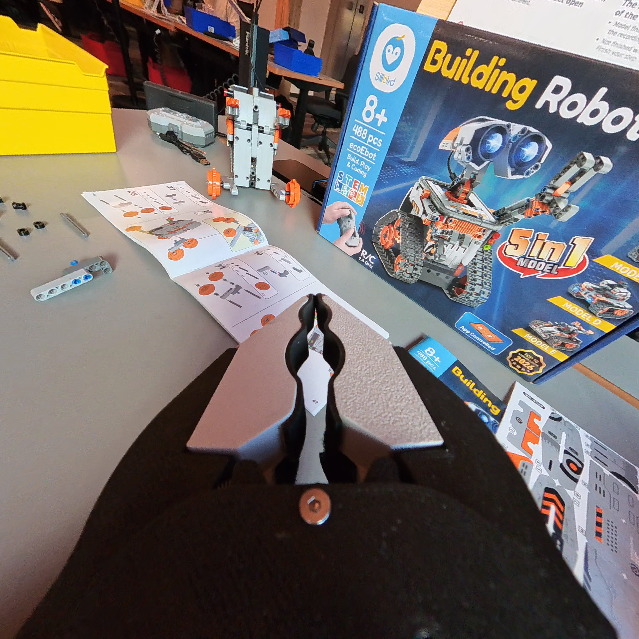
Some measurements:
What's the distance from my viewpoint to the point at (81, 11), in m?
3.178

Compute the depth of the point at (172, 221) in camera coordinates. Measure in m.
0.306

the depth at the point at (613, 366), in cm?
34.1

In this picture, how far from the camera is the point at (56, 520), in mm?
130

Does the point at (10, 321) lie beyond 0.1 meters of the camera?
yes

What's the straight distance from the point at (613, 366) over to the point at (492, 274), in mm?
246

